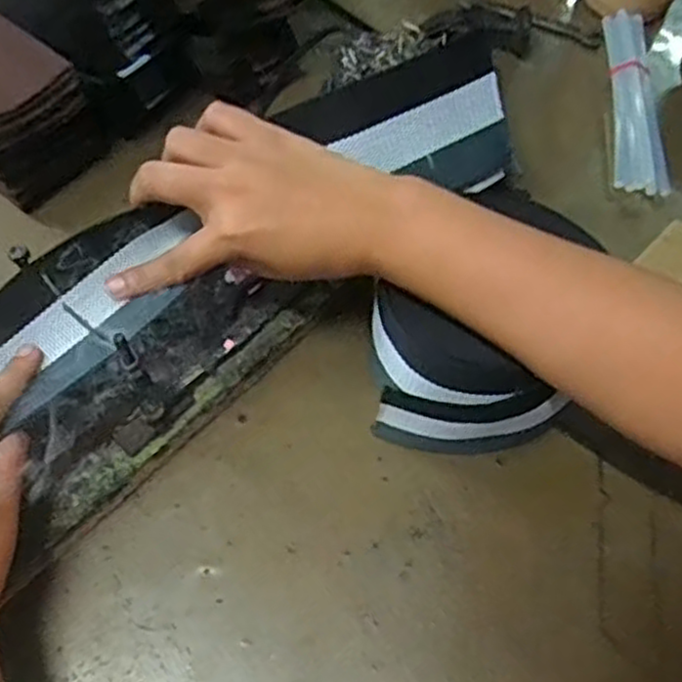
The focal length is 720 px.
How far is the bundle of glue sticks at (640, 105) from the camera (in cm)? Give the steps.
Edges: (630, 13), (642, 195)
Real size ≈ 13.9 cm
Size in pixels = sqrt((642 - 630)^2 + (195 - 13)^2) = 182 px
Depth = focal length * real size / size in pixels = 720 * 13.9 / 182 = 55.0 cm
